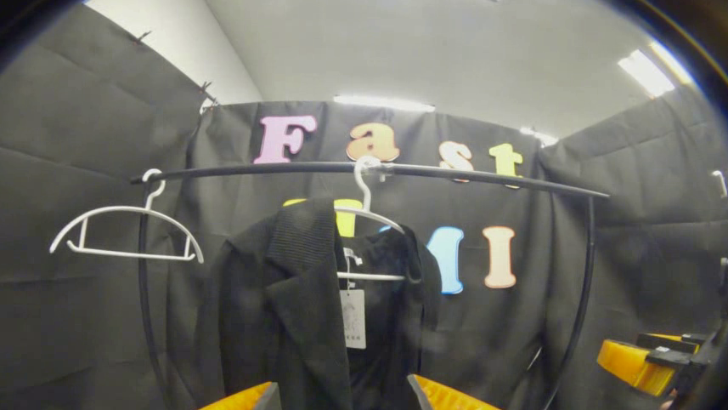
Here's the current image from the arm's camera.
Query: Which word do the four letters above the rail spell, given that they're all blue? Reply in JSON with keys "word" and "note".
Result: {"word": "Fast", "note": "The letters aren't all blue; they are in several different colours, including pink and yellow-green."}
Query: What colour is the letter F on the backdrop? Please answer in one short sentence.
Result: The letter F is pink.
Query: the depth at the curved black rail at (x=476, y=177)?
Result: Approximately 39.3 cm.
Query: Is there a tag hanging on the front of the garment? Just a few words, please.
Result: Yes, a pale tag.
Query: Identify whichever of the spot at (x=117, y=169) and the black jacket at (x=306, y=337) lies farther from the camera.
Result: The spot at (x=117, y=169).
